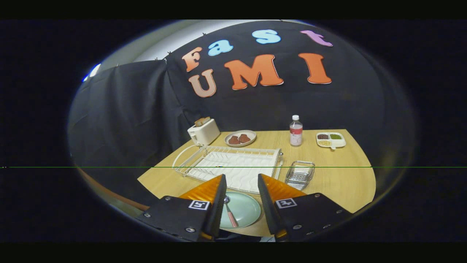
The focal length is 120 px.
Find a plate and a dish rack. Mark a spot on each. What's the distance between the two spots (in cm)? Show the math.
Plate: pixel (250, 133), depth ≈ 80.1 cm
Dish rack: pixel (239, 163), depth ≈ 55.3 cm
Difference across the image ≈ 18.3 cm
Depth difference = 80.1 − 55.3 = 24.8 cm
Straight-line distance = √(difference across the image² + depth difference²) = √(18.3² + 24.8²) = 30.8 cm
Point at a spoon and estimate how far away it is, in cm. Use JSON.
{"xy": [234, 220], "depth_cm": 26.9}
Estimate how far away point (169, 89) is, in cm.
100.7
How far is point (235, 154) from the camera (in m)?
0.625
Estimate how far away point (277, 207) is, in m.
0.072
